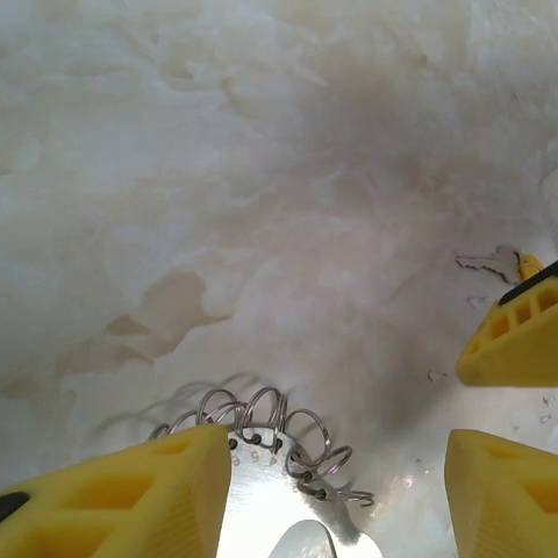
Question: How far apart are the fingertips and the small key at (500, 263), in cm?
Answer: 20.5

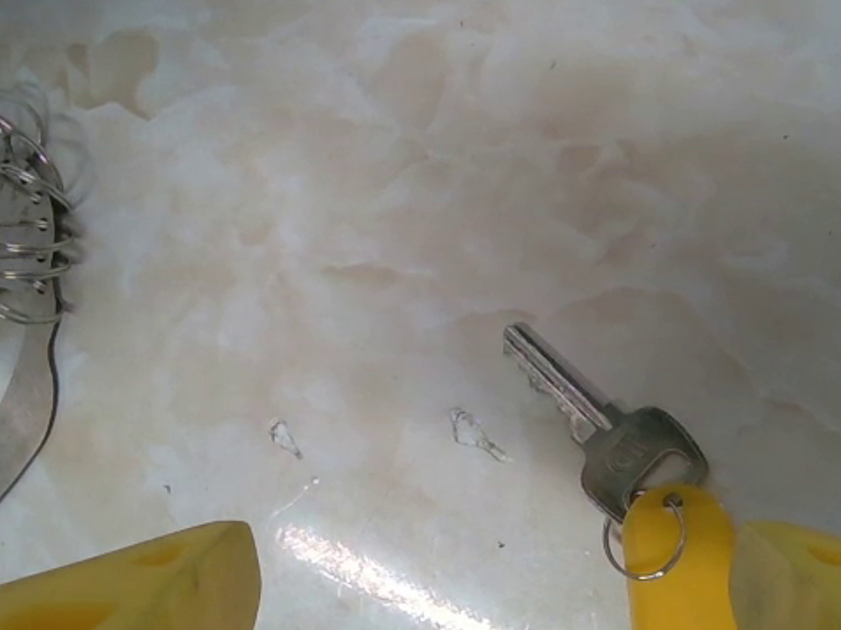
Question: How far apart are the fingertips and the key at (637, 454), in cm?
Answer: 6.0

